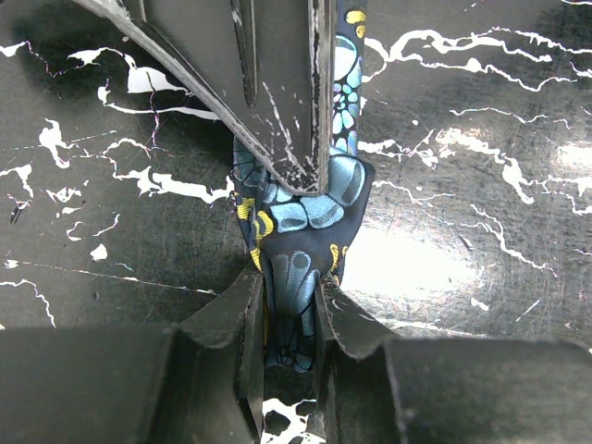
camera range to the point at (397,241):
16.0 centimetres
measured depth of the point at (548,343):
3.4 centimetres
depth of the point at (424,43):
17.5 centimetres
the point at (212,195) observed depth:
15.8 centimetres
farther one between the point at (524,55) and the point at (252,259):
the point at (524,55)
